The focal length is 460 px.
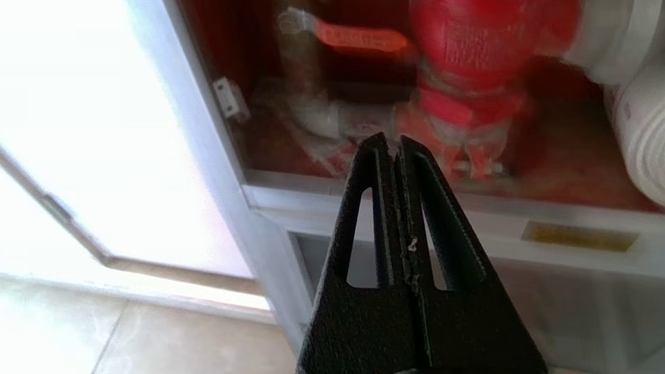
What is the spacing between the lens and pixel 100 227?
116.8 cm

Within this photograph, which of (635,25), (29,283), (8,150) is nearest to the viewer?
(635,25)

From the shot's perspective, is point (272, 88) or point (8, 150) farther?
point (8, 150)

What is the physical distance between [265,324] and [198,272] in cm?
25.3

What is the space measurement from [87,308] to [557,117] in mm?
1442

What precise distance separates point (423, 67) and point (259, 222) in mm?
237

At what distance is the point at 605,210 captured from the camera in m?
0.39

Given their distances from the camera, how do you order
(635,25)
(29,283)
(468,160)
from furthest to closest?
1. (29,283)
2. (468,160)
3. (635,25)

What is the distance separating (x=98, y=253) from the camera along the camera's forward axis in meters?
1.30

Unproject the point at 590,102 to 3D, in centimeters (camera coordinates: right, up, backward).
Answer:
(27.3, 9.0, -47.5)

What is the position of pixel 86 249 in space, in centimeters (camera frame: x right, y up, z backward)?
(-64.1, -16.2, -125.2)

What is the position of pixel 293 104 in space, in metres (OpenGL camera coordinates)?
(-0.038, 0.080, -0.450)

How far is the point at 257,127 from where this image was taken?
515mm

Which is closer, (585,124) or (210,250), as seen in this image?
(585,124)

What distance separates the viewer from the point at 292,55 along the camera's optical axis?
40.4cm

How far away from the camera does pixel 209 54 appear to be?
1.149ft

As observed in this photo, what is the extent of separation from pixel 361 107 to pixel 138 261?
3.447 ft

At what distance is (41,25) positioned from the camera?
64.5 cm

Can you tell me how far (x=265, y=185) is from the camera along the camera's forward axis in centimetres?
44.9

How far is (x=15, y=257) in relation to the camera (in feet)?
4.61

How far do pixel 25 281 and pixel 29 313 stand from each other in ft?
0.39

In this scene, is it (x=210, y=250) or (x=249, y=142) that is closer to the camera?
(x=249, y=142)

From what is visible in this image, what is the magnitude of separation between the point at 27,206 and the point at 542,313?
3.571 ft
